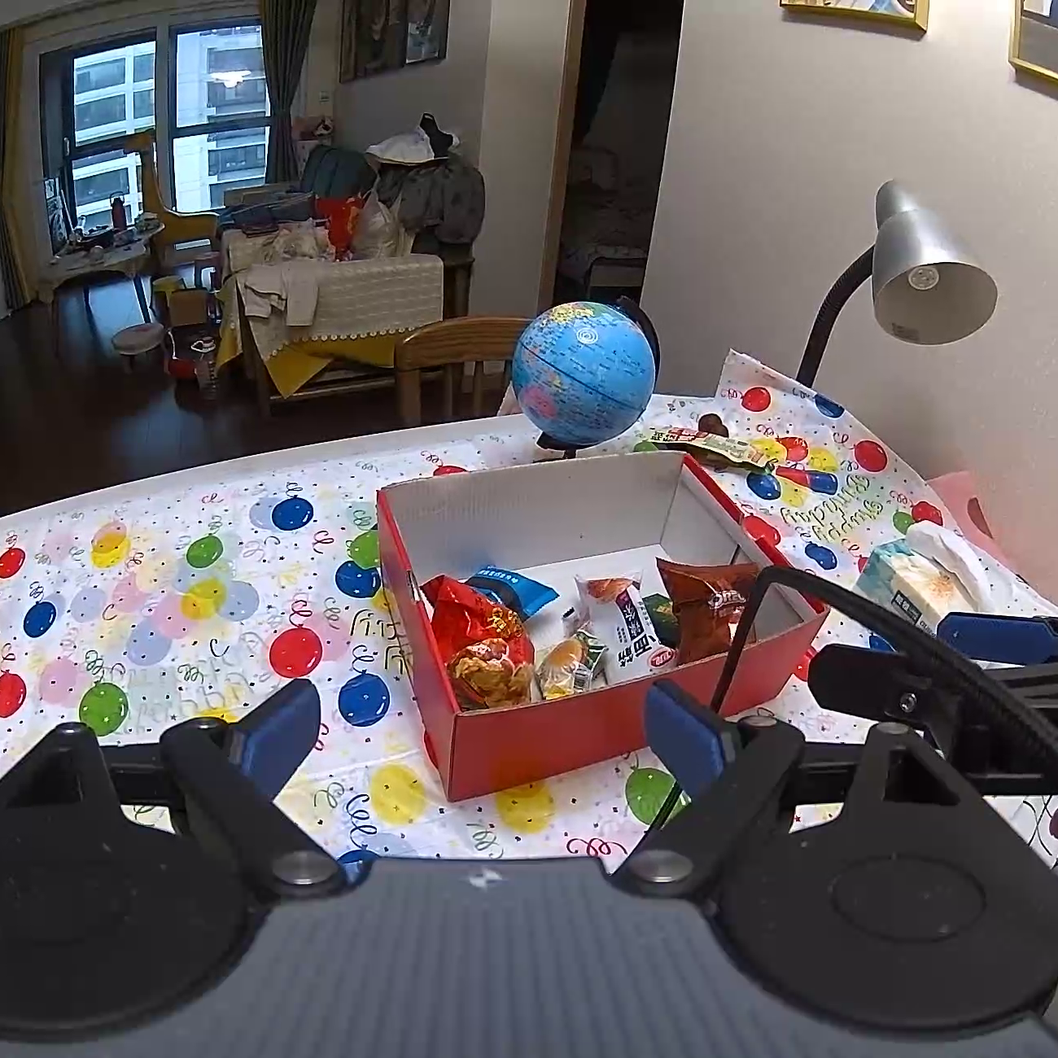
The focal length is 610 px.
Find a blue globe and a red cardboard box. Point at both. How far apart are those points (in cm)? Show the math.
Blue globe: pixel (583, 375), depth: about 50.8 cm
Red cardboard box: pixel (555, 733), depth: about 34.6 cm
Gap in the image plane: about 26.1 cm
Depth gap = 50.8 - 34.6 = 16.2 cm
Straight-line distance = sqrt(gap in the image plane^2 + depth gap^2) = sqrt(26.1^2 + 16.2^2) = 30.7 cm
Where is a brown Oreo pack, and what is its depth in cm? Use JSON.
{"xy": [706, 607], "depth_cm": 40.4}
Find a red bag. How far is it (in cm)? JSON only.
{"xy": [482, 644], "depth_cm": 36.8}
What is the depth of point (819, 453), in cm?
69.0
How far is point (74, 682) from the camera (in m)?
0.41
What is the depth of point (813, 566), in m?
0.57
